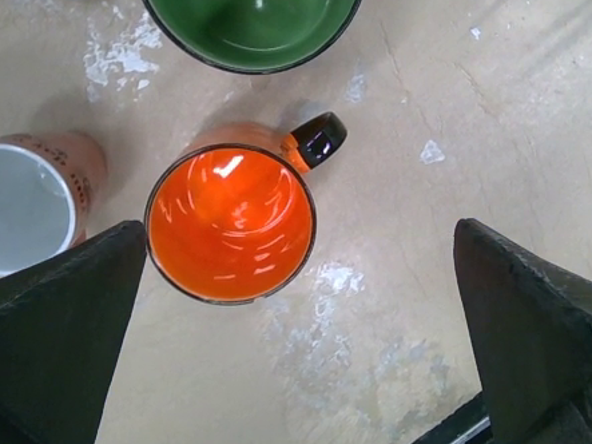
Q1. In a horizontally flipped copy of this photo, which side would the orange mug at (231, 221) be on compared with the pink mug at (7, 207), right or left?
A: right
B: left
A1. B

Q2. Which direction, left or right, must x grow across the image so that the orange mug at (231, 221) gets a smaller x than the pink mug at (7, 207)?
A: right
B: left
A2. B

